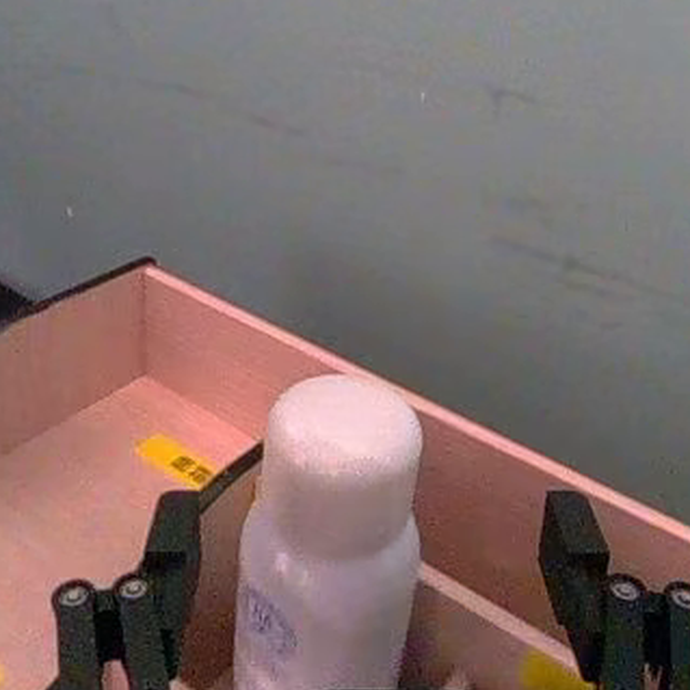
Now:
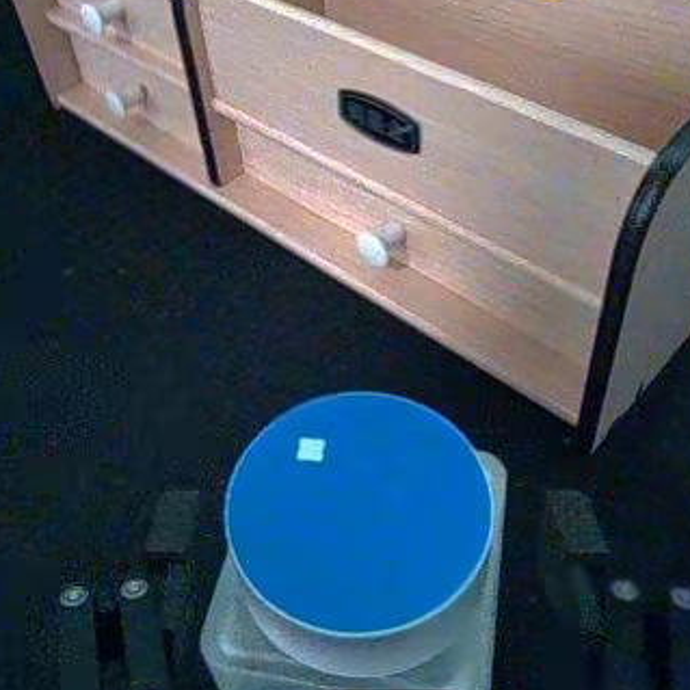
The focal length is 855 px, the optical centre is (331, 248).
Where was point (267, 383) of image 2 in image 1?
out of view
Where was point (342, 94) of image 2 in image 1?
out of view
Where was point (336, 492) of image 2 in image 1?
out of view
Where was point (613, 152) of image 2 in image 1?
out of view
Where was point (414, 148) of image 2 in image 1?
out of view
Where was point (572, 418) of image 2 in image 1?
out of view
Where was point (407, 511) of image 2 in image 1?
out of view
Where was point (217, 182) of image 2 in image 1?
out of view
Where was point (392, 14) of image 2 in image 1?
out of view
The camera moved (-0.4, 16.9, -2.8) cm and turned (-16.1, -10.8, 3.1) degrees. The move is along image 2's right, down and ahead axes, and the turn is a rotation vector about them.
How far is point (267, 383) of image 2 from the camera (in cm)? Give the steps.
Match in image 1: out of view, so can't triangulate
Estimated depth ≈ 26.2 cm
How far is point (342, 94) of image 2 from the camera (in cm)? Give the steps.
Match in image 1: out of view, so can't triangulate
Estimated depth ≈ 24.7 cm
